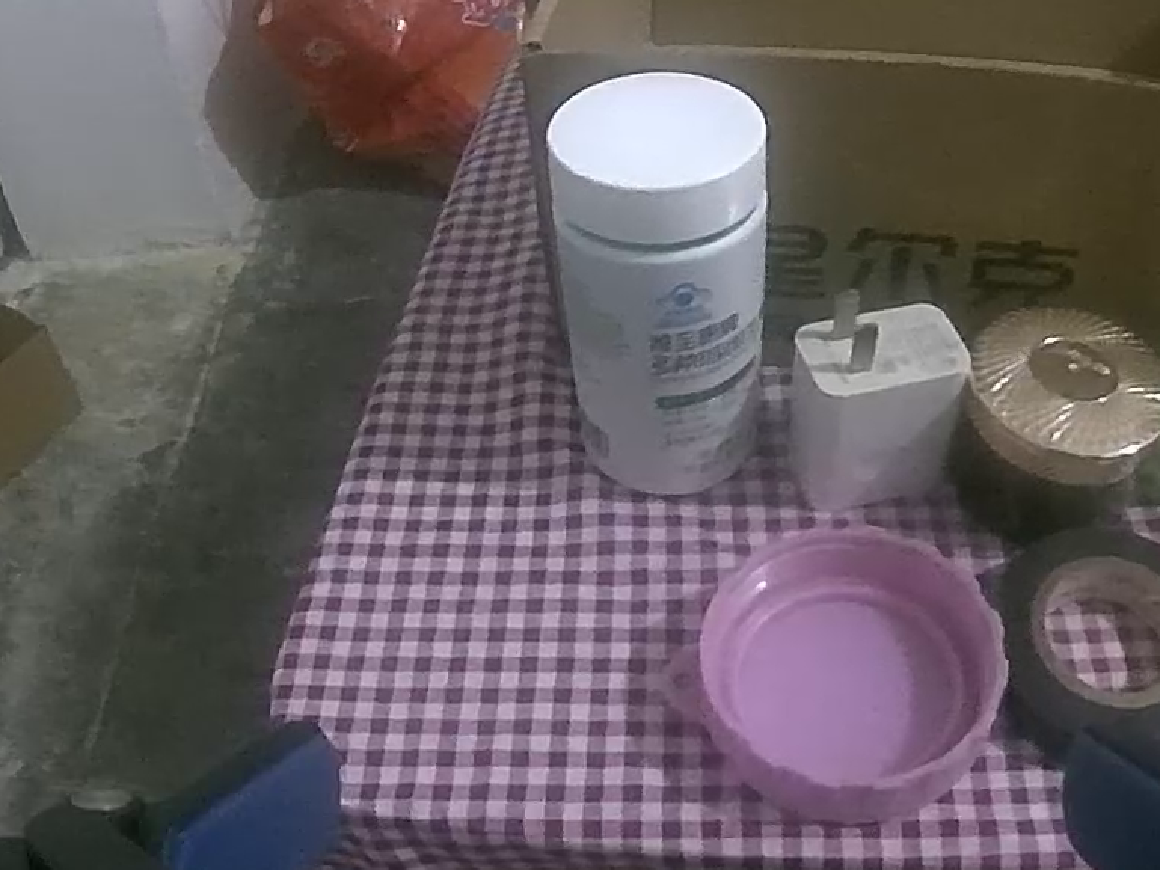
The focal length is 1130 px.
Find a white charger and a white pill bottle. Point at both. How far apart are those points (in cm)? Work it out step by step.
White charger: at (872, 409), depth ≈ 30.0 cm
White pill bottle: at (659, 288), depth ≈ 27.0 cm
Offset across the image ≈ 6.2 cm
Depth offset = 30.0 - 27.0 = 3.0 cm
Distance = √(offset across the image² + depth offset²) = √(6.2² + 3.0²) = 6.9 cm
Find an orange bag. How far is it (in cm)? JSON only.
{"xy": [373, 17], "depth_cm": 101.5}
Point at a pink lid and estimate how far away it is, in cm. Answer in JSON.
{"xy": [850, 673], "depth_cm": 28.5}
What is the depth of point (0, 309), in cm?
94.1
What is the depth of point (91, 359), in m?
1.061
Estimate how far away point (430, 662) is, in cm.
29.1
